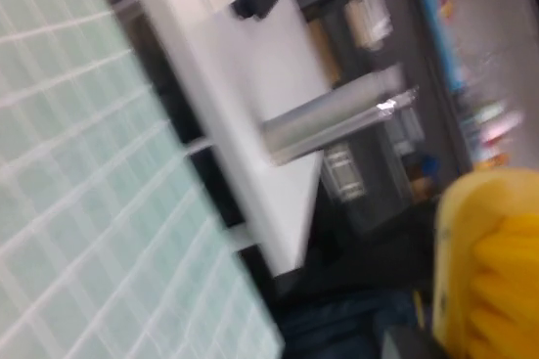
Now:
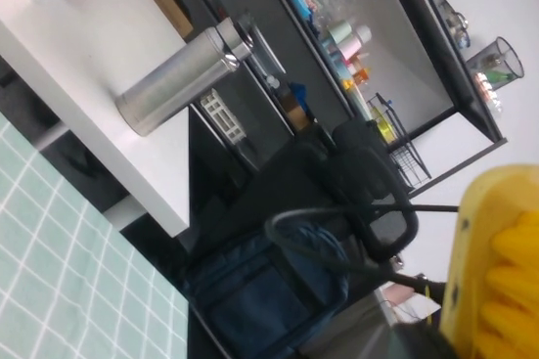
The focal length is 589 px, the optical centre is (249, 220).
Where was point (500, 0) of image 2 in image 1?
out of view
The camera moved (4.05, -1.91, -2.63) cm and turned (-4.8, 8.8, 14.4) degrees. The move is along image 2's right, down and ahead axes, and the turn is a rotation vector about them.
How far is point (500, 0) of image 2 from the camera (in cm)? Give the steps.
Match in image 1: out of view, so can't triangulate
Depth by eye ≈ 230.1 cm
